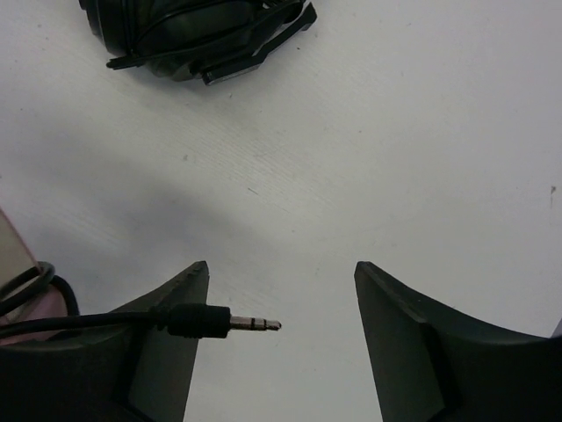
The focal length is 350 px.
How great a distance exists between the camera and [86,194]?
0.272m

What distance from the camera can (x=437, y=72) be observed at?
333 mm

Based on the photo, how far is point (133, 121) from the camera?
0.898 feet

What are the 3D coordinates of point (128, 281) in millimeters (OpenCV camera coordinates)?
(-131, 57, 286)

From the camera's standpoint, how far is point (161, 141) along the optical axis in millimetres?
280

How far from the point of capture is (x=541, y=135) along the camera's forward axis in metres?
0.370

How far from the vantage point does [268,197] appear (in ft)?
1.007

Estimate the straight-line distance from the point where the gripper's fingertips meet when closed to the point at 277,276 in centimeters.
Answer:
17.2

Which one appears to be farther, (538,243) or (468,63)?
(538,243)

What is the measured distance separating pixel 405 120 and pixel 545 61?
0.583ft

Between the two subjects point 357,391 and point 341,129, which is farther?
point 357,391

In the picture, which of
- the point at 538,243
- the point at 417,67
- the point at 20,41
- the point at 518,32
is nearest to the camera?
the point at 20,41

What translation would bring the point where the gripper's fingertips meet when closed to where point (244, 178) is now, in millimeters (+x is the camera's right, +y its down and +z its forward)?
(-33, -54, 151)

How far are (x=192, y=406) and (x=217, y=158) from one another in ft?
0.737

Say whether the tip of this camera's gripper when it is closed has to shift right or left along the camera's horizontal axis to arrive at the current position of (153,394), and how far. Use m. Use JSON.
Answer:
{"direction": "left", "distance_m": 0.031}

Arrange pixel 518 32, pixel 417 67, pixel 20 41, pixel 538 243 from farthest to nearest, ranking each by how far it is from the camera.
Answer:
1. pixel 538 243
2. pixel 518 32
3. pixel 417 67
4. pixel 20 41

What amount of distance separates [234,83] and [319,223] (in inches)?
5.65

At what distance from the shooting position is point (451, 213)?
354 mm

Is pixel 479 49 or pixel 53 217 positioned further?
pixel 479 49

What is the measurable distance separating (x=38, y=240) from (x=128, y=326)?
0.244 m

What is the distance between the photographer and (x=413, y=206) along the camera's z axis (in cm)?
34.2

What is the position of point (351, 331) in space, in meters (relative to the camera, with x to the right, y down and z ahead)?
(0.066, 0.116, 0.341)

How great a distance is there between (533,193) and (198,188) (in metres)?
0.357

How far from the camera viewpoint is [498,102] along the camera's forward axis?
1.158ft

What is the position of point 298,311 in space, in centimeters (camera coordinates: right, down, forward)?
(1.2, 9.3, 32.6)

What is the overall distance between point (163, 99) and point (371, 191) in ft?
0.657

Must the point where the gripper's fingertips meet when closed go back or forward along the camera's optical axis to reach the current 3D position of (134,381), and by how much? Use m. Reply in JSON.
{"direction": "back", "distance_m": 0.074}
